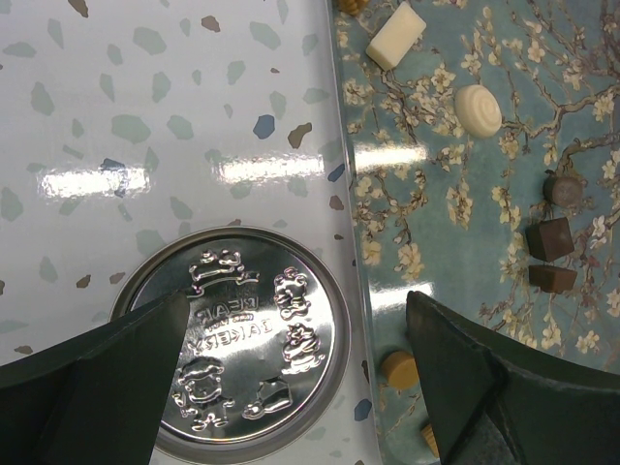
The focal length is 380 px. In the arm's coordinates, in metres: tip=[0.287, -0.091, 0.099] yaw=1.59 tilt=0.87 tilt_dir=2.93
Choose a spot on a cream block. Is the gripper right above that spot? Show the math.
Cream block: at (403, 28)
Where the gripper would land: (264, 274)
Error right in the picture ≈ 0.080 m
Error up in the picture ≈ 0.150 m
Picture right, in the arm's axes = (cos(yaw), sin(yaw)) = (cos(1.59), sin(1.59)) = (-0.019, 1.000)
Picture up, in the arm's axes = (-sin(yaw), cos(yaw)) = (-1.000, -0.019)
Move = error right × picture right + error up × picture up = 0.080 × (-0.019, 1.000) + 0.150 × (-1.000, -0.019) = (-0.152, 0.077) m
Goal = tip + move = (0.287, -0.091) + (-0.152, 0.077) = (0.135, -0.014) m
Distance to move = √((-0.152)² + 0.077²) = 0.170 m
Lined up (within 0.02 m)? 0.170 ≥ 0.02, so no
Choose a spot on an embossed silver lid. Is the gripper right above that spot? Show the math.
Embossed silver lid: at (262, 367)
Where the gripper would land: (264, 274)
Error right in the picture ≈ -0.001 m
Error up in the picture ≈ -0.058 m
Picture right, in the arm's axes = (cos(yaw), sin(yaw)) = (cos(1.59), sin(1.59)) = (-0.019, 1.000)
Picture up, in the arm's axes = (-sin(yaw), cos(yaw)) = (-1.000, -0.019)
Move = error right × picture right + error up × picture up = -0.001 × (-0.019, 1.000) + (-0.058) × (-1.000, -0.019) = (0.058, 0.000) m
Goal = tip + move = (0.287, -0.091) + (0.058, 0.000) = (0.345, -0.091) m
Distance to move = √(0.058² + 0.000²) = 0.058 m
Lined up (within 0.02 m)? 0.058 ≥ 0.02, so no
